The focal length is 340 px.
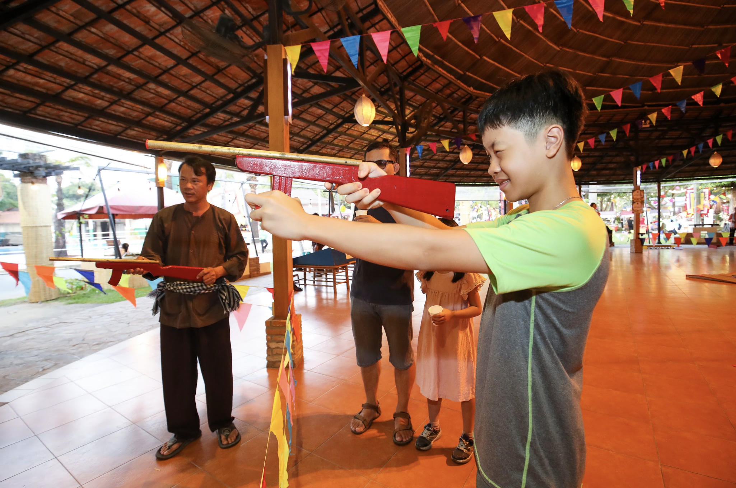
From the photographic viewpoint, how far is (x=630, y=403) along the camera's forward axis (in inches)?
99.8

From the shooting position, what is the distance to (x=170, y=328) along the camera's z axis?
2160 millimetres

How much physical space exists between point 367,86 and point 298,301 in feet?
12.6

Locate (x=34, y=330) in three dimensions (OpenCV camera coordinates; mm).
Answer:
(-4974, 1294, 5090)

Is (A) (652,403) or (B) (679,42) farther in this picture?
(B) (679,42)

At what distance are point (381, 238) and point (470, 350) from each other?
66.4 inches

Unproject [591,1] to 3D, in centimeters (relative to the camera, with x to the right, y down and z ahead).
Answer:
(201, -218, 306)

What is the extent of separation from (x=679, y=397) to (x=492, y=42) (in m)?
5.44

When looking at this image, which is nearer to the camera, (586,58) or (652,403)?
(652,403)

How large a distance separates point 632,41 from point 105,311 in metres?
10.3

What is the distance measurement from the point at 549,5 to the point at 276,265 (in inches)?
187

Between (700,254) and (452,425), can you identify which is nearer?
(452,425)

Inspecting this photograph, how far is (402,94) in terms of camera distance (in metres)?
6.65

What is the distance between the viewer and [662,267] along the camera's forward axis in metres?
8.80

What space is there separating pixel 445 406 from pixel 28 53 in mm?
5899

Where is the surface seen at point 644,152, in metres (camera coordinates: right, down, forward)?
(10.00, -3.30, 12.32)

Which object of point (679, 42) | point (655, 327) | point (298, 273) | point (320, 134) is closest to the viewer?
point (655, 327)

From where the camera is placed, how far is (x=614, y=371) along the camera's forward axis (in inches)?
120

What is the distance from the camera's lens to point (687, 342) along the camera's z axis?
3658 mm

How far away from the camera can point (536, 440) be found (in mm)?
789

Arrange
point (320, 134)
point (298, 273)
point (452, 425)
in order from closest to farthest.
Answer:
point (452, 425)
point (320, 134)
point (298, 273)

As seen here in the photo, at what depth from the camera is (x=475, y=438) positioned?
94 centimetres

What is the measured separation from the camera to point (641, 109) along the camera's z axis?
28.5 feet
